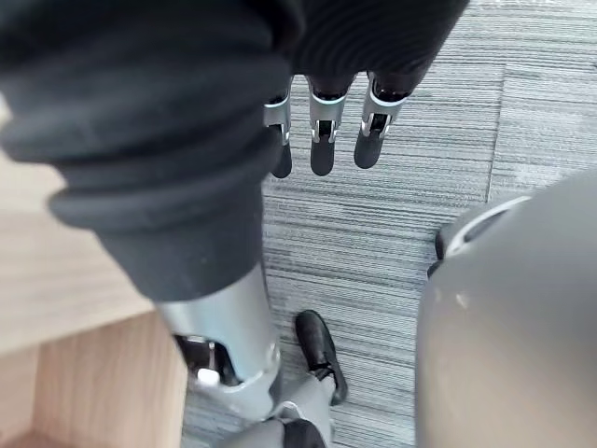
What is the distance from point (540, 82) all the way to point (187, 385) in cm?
99.1

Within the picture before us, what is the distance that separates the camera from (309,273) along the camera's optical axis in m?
0.626

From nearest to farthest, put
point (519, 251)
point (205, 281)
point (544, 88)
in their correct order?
1. point (205, 281)
2. point (519, 251)
3. point (544, 88)

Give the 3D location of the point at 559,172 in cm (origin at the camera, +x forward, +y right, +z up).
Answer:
(53.4, 51.5, 11.9)

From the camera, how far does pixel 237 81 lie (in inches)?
1.63

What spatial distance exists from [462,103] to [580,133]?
0.732ft

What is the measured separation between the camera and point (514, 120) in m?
0.552

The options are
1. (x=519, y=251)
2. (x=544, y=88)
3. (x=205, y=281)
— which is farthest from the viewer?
(x=544, y=88)

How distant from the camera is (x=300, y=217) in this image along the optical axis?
2.081 ft

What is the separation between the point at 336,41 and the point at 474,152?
64.7 centimetres

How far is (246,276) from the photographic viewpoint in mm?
74

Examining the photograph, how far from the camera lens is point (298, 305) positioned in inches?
24.73

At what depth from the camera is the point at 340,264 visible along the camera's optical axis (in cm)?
61.3

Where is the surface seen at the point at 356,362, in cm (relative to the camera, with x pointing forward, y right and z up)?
(59.8, 14.2, -27.1)

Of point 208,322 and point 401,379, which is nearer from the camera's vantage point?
point 208,322

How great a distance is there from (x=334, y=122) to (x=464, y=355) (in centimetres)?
14.6

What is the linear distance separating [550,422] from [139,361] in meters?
0.700

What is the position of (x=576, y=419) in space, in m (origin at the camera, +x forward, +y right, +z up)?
(0.112, 0.118, -0.076)

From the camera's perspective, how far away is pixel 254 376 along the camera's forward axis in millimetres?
114

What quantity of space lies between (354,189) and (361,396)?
439 millimetres

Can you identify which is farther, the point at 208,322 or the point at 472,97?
the point at 472,97

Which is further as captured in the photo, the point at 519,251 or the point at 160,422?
the point at 160,422

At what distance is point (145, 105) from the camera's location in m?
0.037
